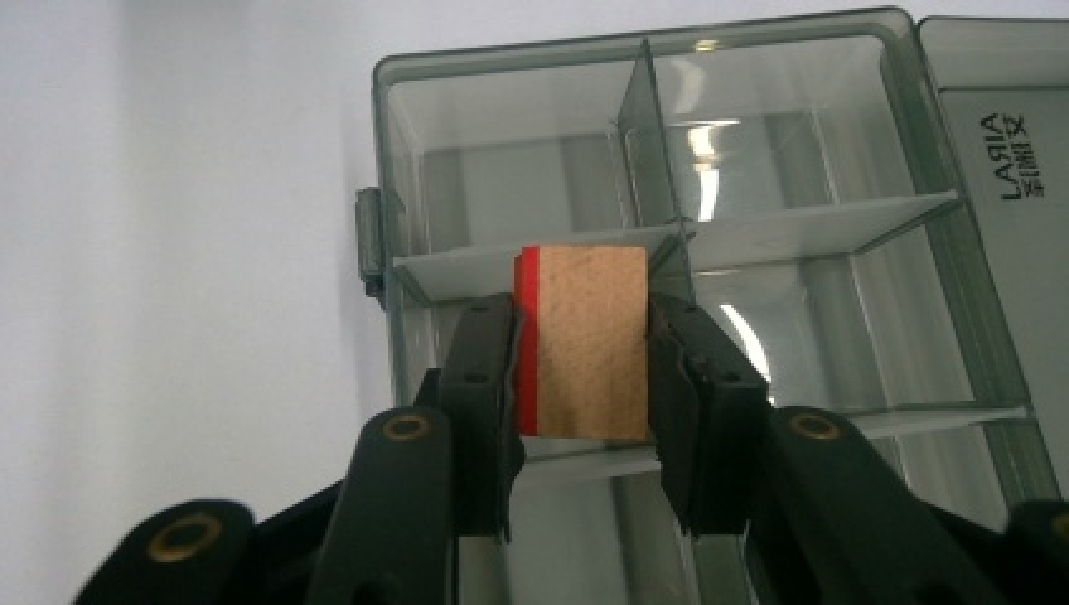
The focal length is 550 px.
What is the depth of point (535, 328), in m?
0.09
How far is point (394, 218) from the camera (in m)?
0.12
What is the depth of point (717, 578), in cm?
14.2
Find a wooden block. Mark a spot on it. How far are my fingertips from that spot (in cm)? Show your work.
Where the fingertips would meet: pixel (577, 334), depth: about 11.2 cm
Wooden block: pixel (583, 341), depth: about 8.5 cm
Forward = object depth - fingertip depth = 8.5 - 11.2 = -2.7 cm
Right of the fingertips: about -0.1 cm
Down from the fingertips: about 0.0 cm
Straight-line distance = sqrt(forward^2 + right^2 + down^2) = sqrt((-2.7)^2 + (-0.1)^2 + 0.0^2) = 2.7 cm
